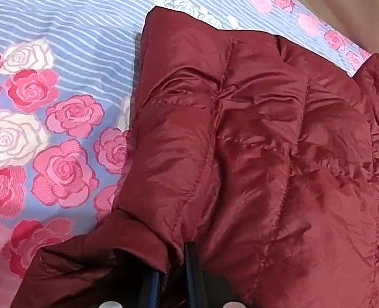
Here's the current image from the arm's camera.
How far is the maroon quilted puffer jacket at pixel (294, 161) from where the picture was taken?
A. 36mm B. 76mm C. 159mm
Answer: C. 159mm
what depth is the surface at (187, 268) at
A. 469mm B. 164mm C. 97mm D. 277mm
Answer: C. 97mm
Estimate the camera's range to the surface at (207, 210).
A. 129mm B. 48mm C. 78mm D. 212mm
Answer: A. 129mm
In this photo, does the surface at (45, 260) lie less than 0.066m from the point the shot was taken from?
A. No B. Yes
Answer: A. No
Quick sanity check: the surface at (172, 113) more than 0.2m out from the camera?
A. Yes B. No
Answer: B. No
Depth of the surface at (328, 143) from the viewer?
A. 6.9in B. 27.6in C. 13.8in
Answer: A. 6.9in
